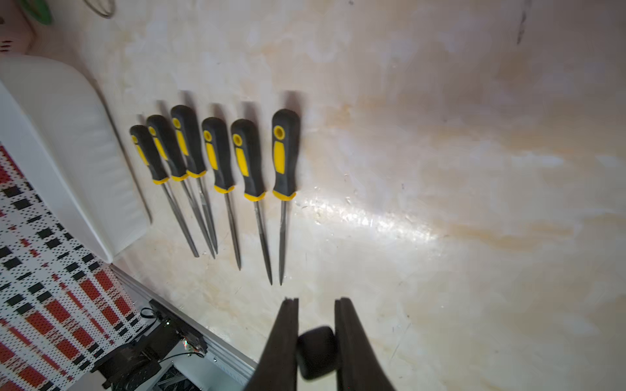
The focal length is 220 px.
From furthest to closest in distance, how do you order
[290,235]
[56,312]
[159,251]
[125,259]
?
[56,312] → [125,259] → [159,251] → [290,235]

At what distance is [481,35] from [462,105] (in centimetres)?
2.5

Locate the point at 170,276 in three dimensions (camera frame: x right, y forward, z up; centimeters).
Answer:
(-27.8, 42.1, -15.0)

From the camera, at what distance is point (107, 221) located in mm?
271

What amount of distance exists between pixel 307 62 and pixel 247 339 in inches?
15.74

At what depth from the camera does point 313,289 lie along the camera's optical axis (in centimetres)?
21.8

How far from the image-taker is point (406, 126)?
0.382 feet

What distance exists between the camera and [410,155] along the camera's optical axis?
0.399 ft

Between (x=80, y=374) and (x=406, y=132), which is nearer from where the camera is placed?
(x=406, y=132)

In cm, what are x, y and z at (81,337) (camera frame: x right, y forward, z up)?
(-68.2, 64.1, -39.6)

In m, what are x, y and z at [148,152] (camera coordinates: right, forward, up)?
(-0.178, 0.234, 0.041)

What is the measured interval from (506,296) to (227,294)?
1.067 feet

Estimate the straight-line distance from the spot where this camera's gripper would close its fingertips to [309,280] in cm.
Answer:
12.3

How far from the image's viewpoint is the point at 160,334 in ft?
1.661

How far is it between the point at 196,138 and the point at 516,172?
22.1 centimetres

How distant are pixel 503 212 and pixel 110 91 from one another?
1.188ft

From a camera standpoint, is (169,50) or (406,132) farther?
(169,50)

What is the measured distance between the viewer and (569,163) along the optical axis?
0.093 m

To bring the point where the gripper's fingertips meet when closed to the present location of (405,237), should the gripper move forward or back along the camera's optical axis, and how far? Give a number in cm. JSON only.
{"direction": "forward", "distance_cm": 5.0}

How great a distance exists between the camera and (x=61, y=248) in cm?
56.8

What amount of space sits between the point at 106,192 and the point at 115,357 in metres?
0.395

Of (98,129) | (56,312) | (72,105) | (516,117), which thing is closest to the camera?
(516,117)

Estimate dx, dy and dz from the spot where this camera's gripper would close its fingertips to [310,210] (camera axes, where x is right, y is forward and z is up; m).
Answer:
(-0.004, 0.079, 0.037)

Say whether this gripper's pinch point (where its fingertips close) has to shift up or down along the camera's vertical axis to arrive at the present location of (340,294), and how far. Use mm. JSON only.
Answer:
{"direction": "down", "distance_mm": 37}

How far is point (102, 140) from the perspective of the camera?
9.97 inches

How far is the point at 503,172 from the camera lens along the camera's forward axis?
105 mm

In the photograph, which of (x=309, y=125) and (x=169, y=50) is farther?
(x=169, y=50)
